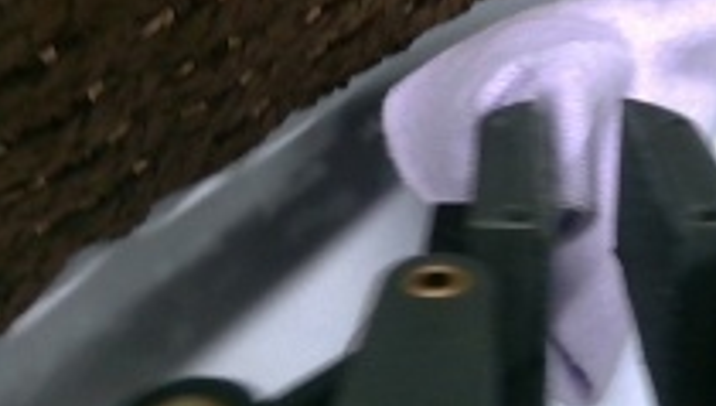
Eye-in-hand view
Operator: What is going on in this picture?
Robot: A dark robotic gripper is holding a bunched piece of light purple cloth over a white surface with a grey edge, next to a rough dark brown area with lighter flecks.
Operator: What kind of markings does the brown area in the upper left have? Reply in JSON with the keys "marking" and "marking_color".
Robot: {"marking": "small scattered flecks", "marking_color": "light tan"}
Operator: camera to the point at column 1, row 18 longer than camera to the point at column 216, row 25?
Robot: No
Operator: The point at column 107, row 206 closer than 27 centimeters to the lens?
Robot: Yes
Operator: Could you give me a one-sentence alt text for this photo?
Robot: Black gripper fingers pinch a fold of pale lilac fabric above a white surface.
